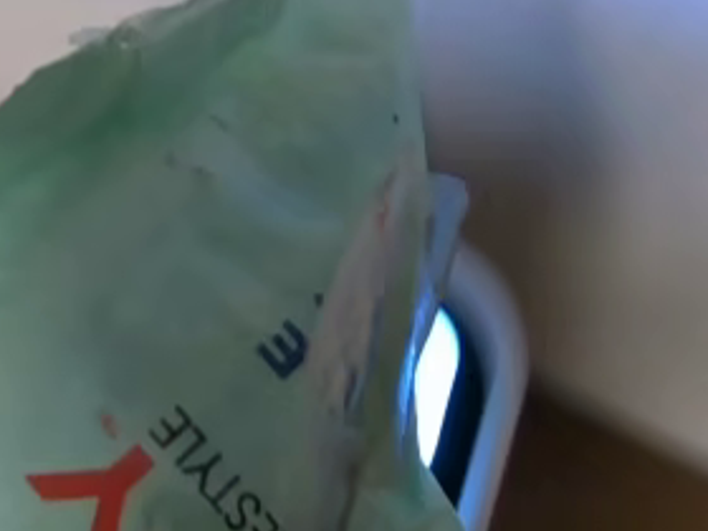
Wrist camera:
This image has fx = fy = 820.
> How far away from the viewer does the surface at x=643, y=456 sit?
Around 0.26 m.
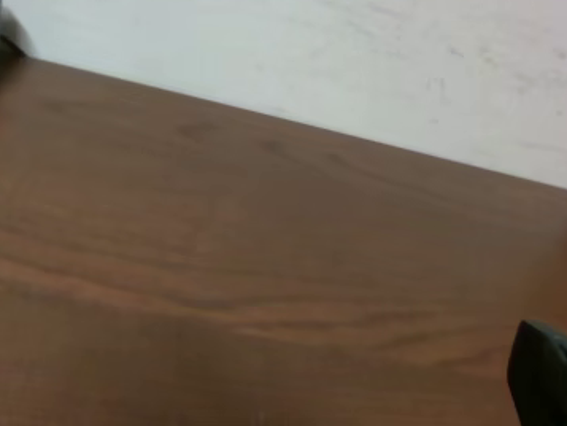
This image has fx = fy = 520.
> How far away from the viewer does the surface at x=57, y=326 sit?
Around 0.28 m.
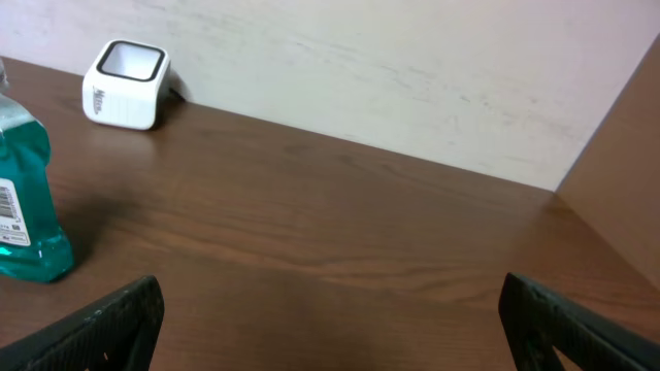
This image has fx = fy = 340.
> How far away from the viewer does the surface at x=475, y=228 sit?
Around 0.48 m.
